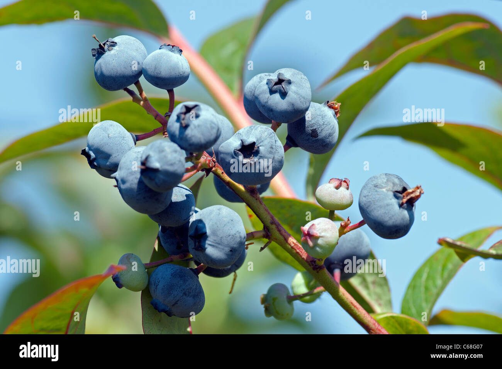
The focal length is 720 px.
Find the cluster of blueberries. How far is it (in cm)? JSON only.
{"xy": [240, 164], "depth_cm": 14.6}
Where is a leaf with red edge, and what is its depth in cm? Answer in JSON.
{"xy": [61, 308], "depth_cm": 14.8}
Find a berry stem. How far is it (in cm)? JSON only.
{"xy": [167, 260], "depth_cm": 16.2}
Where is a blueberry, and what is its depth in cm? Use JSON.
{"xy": [138, 186], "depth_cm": 14.4}
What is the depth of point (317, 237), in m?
0.146
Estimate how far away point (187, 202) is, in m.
0.157
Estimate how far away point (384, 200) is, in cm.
15.0
